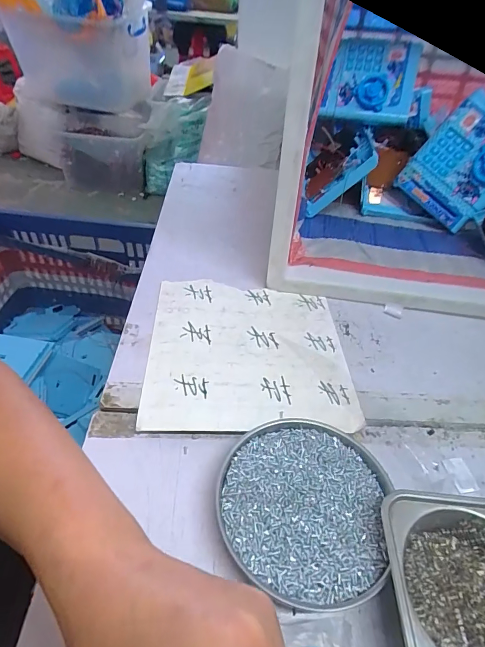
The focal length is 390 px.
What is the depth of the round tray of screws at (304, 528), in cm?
30.5
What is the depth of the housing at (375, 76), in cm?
64.6
